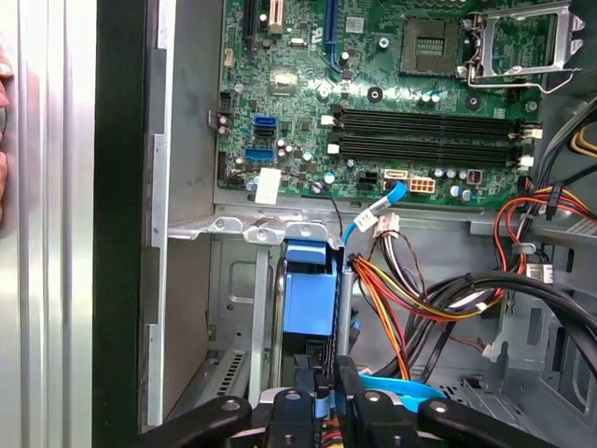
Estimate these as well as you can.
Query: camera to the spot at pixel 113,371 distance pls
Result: ~14.7 cm
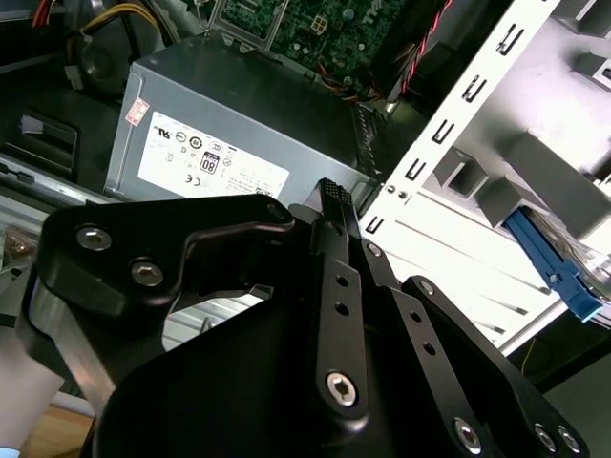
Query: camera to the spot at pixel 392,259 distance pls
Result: ~43.4 cm
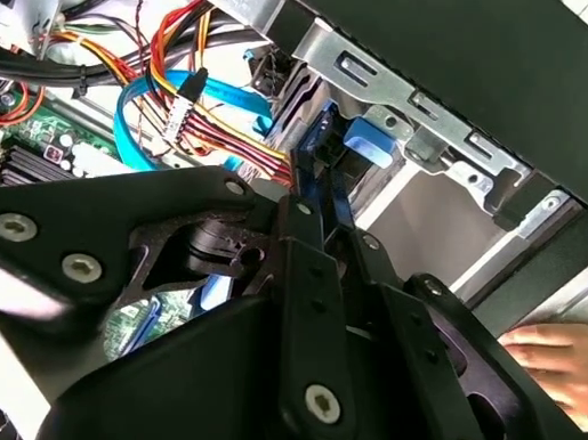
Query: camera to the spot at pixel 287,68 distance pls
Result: ~25.5 cm
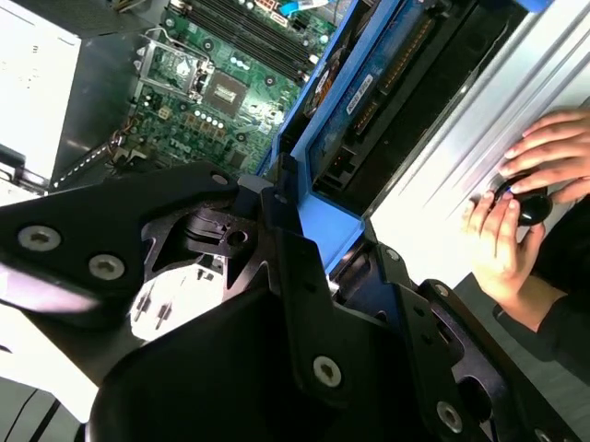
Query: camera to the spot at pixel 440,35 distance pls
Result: ~11.2 cm
